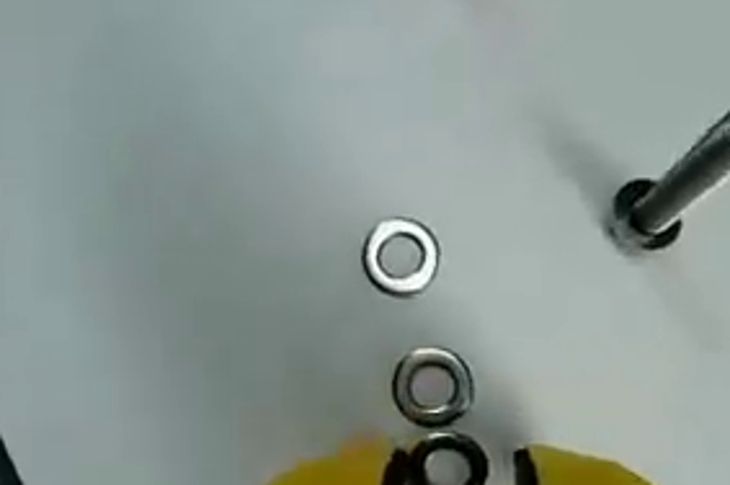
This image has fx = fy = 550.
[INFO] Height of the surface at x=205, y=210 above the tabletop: 0 cm
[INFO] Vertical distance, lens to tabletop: 13 cm
